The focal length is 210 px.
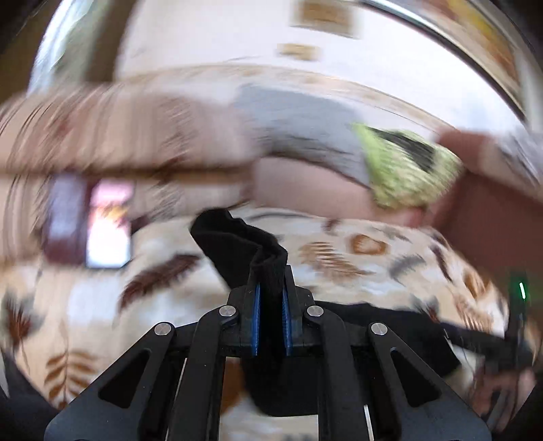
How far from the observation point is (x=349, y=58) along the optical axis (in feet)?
2.483

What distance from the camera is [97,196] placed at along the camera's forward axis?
27.1 cm

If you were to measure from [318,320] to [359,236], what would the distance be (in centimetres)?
54.1

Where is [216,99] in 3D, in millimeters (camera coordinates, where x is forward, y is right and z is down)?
(859, -252, -591)

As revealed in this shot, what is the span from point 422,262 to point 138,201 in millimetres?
689

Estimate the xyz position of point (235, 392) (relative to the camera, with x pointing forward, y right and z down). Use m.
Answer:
(0.140, -0.030, 0.155)

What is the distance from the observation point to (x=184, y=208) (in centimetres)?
42.6

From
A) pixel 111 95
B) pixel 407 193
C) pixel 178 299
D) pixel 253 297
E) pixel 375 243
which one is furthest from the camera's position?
pixel 407 193

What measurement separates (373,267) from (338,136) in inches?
18.78

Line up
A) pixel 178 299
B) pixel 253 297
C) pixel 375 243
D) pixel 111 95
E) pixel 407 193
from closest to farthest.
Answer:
1. pixel 253 297
2. pixel 178 299
3. pixel 111 95
4. pixel 375 243
5. pixel 407 193

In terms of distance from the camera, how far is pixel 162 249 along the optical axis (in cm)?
29.9

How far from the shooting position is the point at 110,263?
0.253 m

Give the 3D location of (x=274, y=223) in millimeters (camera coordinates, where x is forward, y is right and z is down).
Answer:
(538, 14, 3)

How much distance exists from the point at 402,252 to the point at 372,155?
363 mm

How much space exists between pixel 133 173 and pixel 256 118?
480 millimetres

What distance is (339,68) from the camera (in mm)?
782

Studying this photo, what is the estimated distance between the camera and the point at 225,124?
0.440 metres

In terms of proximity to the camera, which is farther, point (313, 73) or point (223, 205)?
point (313, 73)

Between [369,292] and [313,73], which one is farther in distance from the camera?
[313,73]

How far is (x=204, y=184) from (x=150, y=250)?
0.231m

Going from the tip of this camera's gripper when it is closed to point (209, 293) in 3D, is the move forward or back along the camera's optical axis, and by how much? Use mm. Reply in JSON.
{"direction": "forward", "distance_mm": 139}

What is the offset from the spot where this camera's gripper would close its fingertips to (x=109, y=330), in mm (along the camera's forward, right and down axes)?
(29, -178, 87)

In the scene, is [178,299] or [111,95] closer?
[178,299]

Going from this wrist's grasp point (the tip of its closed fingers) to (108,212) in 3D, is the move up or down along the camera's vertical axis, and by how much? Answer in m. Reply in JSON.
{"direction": "up", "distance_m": 0.051}

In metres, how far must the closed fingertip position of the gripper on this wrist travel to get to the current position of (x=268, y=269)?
0.027

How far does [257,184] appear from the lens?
71.6 cm

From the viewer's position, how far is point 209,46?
76.5 centimetres
